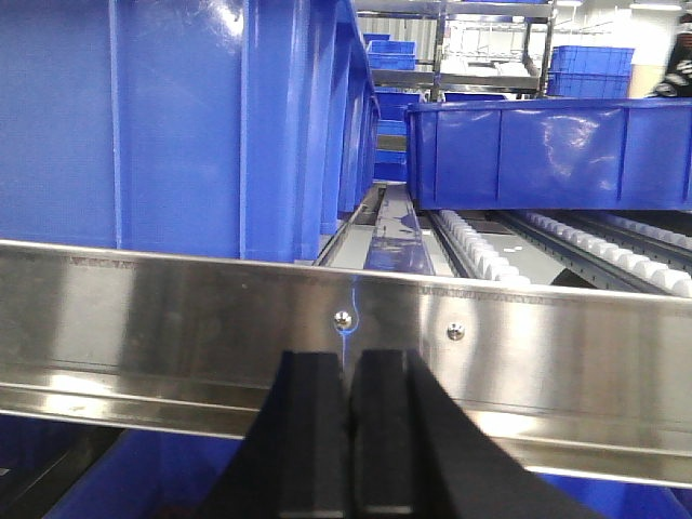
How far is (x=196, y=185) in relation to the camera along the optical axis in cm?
27.9

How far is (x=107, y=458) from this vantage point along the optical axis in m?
0.738

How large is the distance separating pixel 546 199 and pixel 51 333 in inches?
29.40

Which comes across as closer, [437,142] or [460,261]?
[460,261]

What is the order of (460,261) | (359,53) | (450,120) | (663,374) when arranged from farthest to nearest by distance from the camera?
(450,120) → (460,261) → (359,53) → (663,374)

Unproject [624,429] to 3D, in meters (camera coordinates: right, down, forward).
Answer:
(0.137, 0.093, 0.264)

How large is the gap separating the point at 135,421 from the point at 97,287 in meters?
0.073

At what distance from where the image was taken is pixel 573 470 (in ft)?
0.841

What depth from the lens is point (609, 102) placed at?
2.582 ft

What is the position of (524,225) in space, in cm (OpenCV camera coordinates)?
(28.4, -2.6, 84.6)

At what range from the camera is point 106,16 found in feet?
0.848

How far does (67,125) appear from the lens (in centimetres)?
27.4

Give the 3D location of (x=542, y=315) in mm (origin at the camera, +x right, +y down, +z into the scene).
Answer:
(95, 35, 258)

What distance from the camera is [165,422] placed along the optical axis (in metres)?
0.277

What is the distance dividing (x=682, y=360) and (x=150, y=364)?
260 millimetres

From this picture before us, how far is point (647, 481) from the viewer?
0.842ft

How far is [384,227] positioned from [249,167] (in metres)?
0.168

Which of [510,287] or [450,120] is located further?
[450,120]

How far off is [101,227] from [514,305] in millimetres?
218

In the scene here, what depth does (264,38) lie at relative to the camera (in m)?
0.259

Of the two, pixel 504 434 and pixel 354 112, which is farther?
pixel 354 112

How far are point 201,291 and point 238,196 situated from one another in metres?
0.053

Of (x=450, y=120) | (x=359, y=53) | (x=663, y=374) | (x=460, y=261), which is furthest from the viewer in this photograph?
(x=450, y=120)
